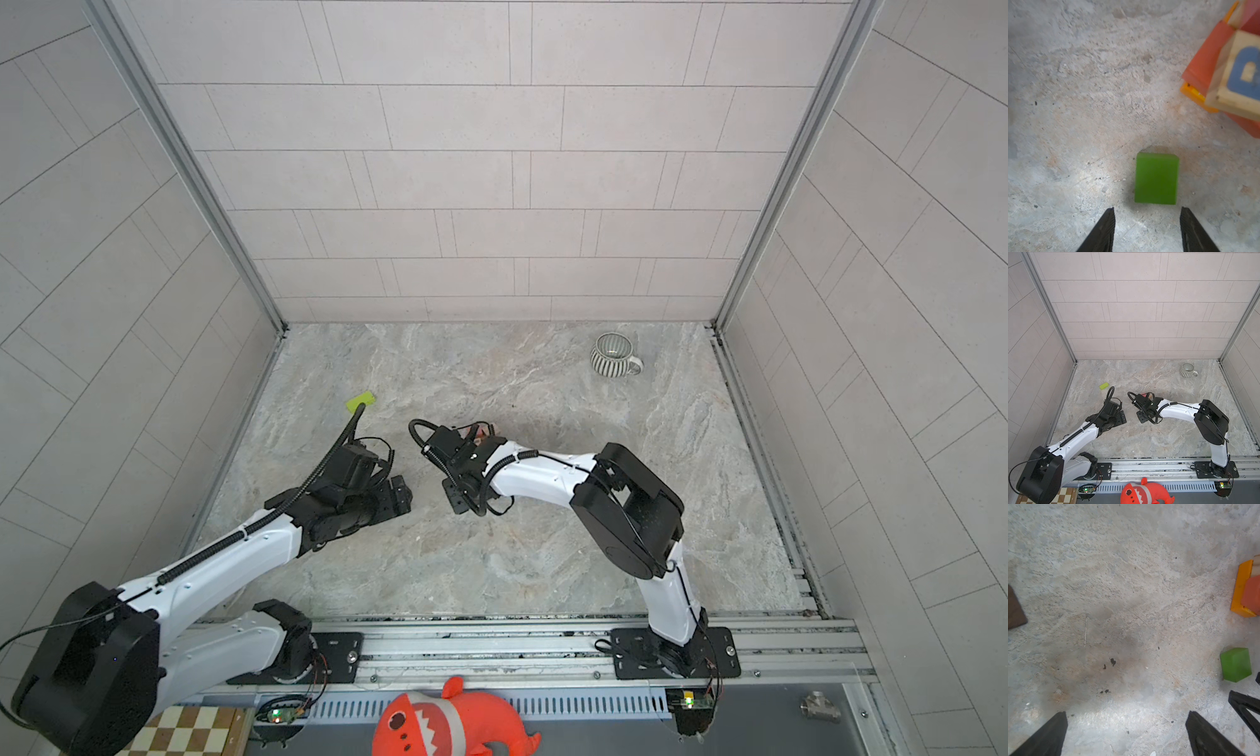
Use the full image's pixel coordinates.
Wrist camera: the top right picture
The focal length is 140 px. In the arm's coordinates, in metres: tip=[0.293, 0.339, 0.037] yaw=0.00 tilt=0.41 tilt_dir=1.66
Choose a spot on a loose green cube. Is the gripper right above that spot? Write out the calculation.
Loose green cube: at (1156, 177)
Where the gripper would land: (1146, 201)
Error right in the image ≈ 0.007 m
Error up in the image ≈ 0.024 m
Image right, in the arm's axes = (cos(yaw), sin(yaw)) = (cos(0.00), sin(0.00)) = (1.000, 0.000)
Image up, in the arm's axes = (-sin(yaw), cos(yaw)) = (0.000, 1.000)
Move = error right × image right + error up × image up = 0.007 × (1.000, 0.000) + 0.024 × (0.000, 1.000) = (0.007, 0.024) m
Goal = tip + move = (0.293, 0.339) + (0.007, 0.024) = (0.300, 0.363) m
Length of the move = √(0.007² + 0.024²) = 0.025 m
Lined up (within 0.02 m)? 0.025 ≥ 0.02, so no
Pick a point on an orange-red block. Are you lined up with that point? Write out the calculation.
Orange-red block: at (1203, 61)
Where the gripper would land: (1146, 201)
Error right in the image ≈ 0.031 m
Error up in the image ≈ 0.088 m
Image right, in the arm's axes = (cos(yaw), sin(yaw)) = (cos(0.00), sin(0.00)) = (1.000, 0.000)
Image up, in the arm's axes = (-sin(yaw), cos(yaw)) = (0.000, 1.000)
Move = error right × image right + error up × image up = 0.031 × (1.000, 0.000) + 0.088 × (0.000, 1.000) = (0.031, 0.088) m
Goal = tip + move = (0.293, 0.339) + (0.031, 0.088) = (0.324, 0.427) m
Length of the move = √(0.031² + 0.088²) = 0.093 m
Lined up (within 0.02 m)? 0.093 ≥ 0.02, so no
